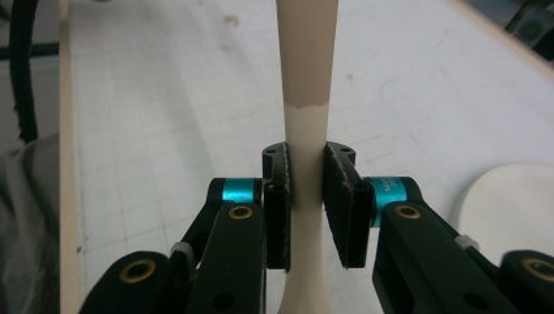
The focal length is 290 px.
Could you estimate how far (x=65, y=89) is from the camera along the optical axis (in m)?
0.247

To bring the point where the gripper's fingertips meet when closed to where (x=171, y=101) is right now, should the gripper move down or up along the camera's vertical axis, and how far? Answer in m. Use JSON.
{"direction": "up", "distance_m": 0.055}

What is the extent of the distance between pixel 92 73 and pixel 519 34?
1693mm

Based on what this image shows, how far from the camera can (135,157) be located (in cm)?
21.5

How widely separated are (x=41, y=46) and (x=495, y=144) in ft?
5.132

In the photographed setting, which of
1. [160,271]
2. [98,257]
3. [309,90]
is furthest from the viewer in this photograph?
[98,257]

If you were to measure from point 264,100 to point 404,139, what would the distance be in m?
0.133

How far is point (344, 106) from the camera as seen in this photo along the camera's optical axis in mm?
274

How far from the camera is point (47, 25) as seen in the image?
1.251 metres

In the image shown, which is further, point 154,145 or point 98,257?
point 154,145

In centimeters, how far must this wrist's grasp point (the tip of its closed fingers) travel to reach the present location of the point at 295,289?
6.0

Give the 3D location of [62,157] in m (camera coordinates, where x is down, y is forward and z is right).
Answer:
(0.001, 0.209, -0.159)

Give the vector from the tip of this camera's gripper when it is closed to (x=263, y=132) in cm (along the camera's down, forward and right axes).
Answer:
(-2.7, 13.1, -2.0)

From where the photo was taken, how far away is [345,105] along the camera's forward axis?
0.275 meters

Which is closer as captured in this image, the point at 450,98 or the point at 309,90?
the point at 309,90

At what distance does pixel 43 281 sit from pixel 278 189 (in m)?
0.287

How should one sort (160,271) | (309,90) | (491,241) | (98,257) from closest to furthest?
(160,271) → (309,90) → (98,257) → (491,241)

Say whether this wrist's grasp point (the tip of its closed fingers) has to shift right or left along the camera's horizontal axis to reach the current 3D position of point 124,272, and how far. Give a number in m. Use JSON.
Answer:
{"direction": "left", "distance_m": 0.038}

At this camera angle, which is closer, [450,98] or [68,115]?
[68,115]

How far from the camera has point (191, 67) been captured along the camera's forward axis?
0.280m

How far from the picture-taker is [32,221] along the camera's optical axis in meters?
0.277

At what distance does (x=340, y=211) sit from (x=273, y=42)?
0.278 m

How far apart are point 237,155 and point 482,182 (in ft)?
0.645

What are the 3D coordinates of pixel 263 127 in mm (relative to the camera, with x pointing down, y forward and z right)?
(-25, 247, -12)

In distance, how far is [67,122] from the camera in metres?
0.227

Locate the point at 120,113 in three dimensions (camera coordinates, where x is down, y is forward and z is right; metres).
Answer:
(-0.036, 0.238, -0.131)

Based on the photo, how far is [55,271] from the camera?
254 mm
